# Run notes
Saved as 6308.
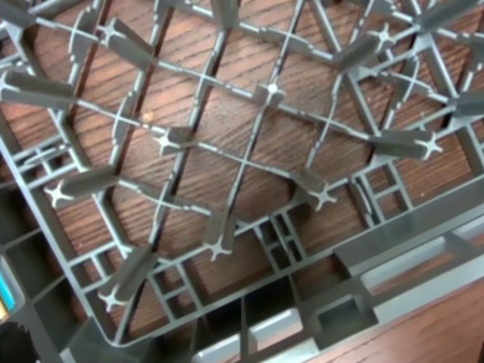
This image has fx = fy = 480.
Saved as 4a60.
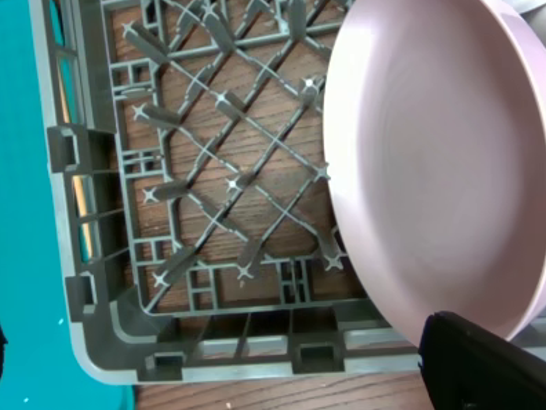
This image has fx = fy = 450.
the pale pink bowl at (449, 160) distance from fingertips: 17.6 cm
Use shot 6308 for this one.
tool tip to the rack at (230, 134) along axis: 20.3 cm
